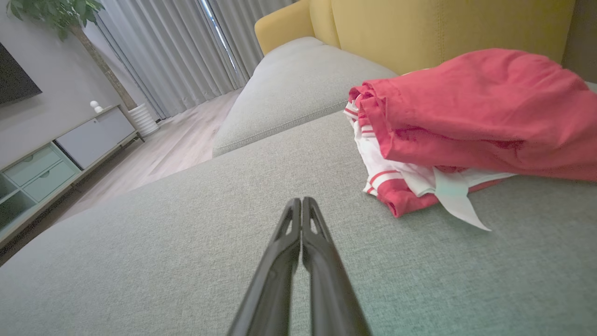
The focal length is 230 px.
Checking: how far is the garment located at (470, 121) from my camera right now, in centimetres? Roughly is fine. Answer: 14 centimetres
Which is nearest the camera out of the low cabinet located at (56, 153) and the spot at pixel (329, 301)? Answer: the spot at pixel (329, 301)
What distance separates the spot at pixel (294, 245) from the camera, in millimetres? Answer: 77 millimetres
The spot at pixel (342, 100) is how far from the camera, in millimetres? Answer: 551 millimetres
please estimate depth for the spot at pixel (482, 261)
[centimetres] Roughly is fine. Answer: 14 centimetres
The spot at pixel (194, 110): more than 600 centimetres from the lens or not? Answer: no
